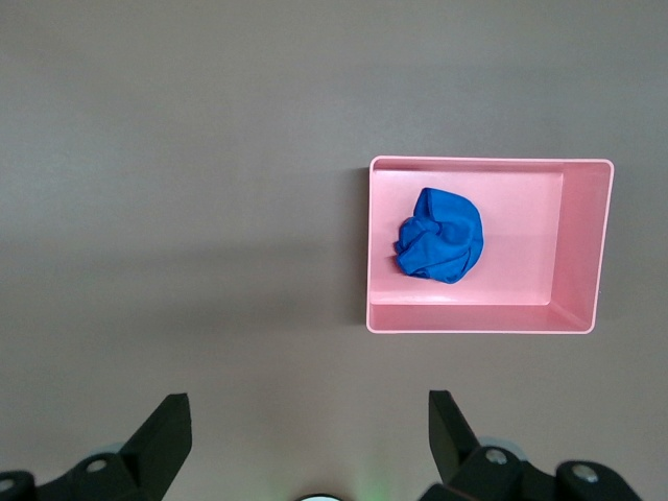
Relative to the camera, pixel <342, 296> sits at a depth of 66.2 cm.
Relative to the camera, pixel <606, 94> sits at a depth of 60.6 cm.
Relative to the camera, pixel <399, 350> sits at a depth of 67.9 cm.
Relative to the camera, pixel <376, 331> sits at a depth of 56.9 cm.
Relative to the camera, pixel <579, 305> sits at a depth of 59.2 cm.
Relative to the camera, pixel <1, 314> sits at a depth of 66.6 cm.
